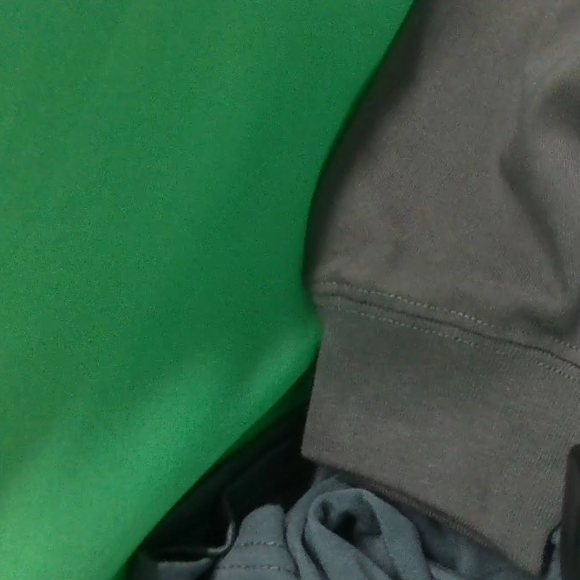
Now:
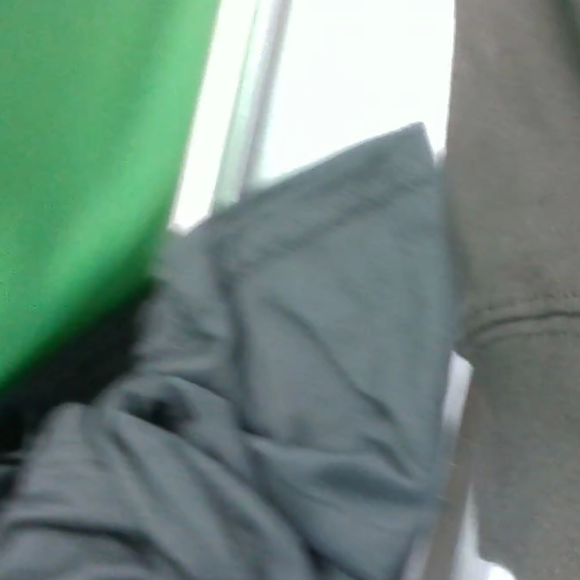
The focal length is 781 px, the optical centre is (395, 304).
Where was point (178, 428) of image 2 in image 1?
[364, 545]
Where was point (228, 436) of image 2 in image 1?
[409, 559]
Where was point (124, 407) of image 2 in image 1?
[318, 517]
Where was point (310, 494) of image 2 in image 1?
out of view
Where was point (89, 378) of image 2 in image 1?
[280, 479]
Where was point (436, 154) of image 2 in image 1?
out of view
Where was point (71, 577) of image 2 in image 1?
out of view
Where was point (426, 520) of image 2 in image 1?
out of view
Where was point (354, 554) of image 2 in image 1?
out of view
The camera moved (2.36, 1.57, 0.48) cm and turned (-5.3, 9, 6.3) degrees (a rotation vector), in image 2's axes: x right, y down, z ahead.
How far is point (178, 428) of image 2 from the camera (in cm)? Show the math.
In image 1: (364, 545)
Lens distortion: small
Corrected for the turn = (364, 545) rotated by (5.3, -9, -6.3) degrees = (265, 480)
Disparity in x = 265 - 178 = 87 px
Pixels from centre = 265 - 395 = -130 px
Depth = (focal length * move right - pixels from centre * move ahead) / disparity = (781 * 2.36 - (-130) * 0.48) / 87 = (1843.16 - (-62.4)) / 87 = 1905.56 / 87 = 21.9 cm
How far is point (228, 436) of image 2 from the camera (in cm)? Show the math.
In image 1: (409, 559)
Lens distortion: small
Corrected for the turn = (409, 559) rotated by (5.3, -9, -6.3) degrees = (311, 486)
Disparity in x = 311 - 228 = 83 px
Pixels from centre = 311 - 395 = -84 px
Depth = (focal length * move right - pixels from centre * move ahead) / disparity = (781 * 2.36 - (-84) * 0.48) / 83 = (1843.16 - (-40.32)) / 83 = 1883.48 / 83 = 22.7 cm
